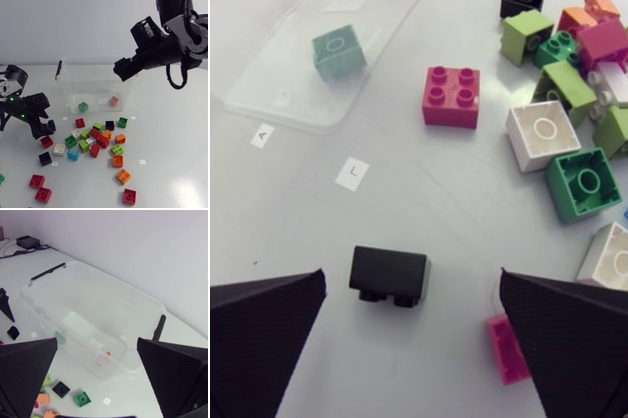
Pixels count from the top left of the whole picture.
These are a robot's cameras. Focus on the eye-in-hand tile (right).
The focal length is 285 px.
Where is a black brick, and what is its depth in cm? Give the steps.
Position in the image: (390, 275)
Edges: (351, 273), (427, 282)
Apparent size = √((427 − 351)² + (282 − 273)²) = 77 px
Actual size ≈ 3.3 cm
Distance from the camera = focal length × actual size ÷ apparent size = 285 × 3.3 ÷ 77 = 12.2 cm
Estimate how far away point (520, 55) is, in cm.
16.1
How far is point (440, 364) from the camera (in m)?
0.130
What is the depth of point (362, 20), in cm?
16.4
